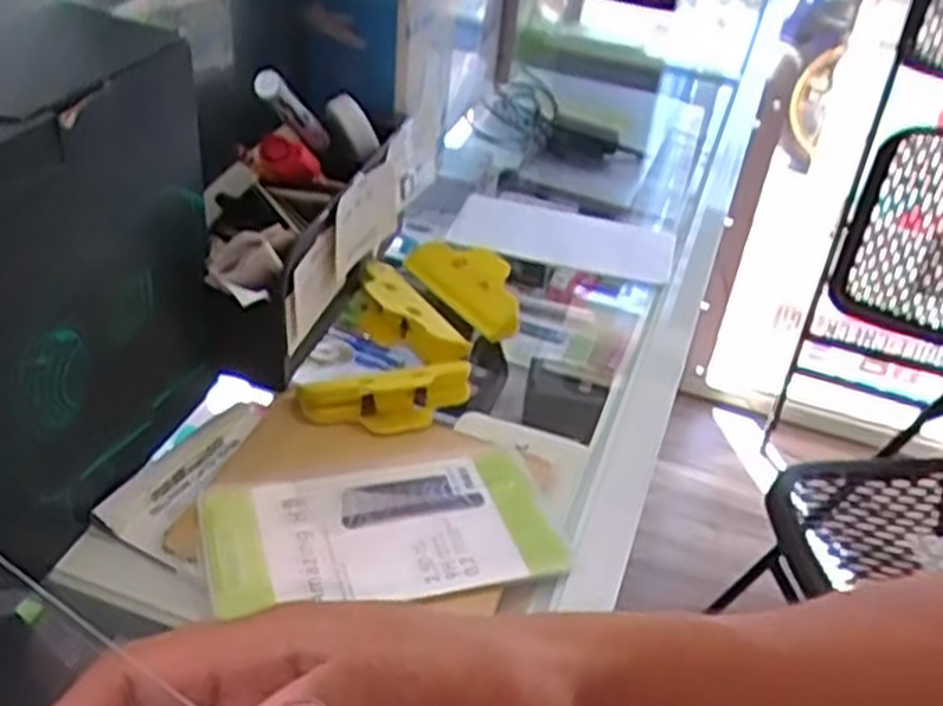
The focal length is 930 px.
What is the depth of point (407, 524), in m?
0.444
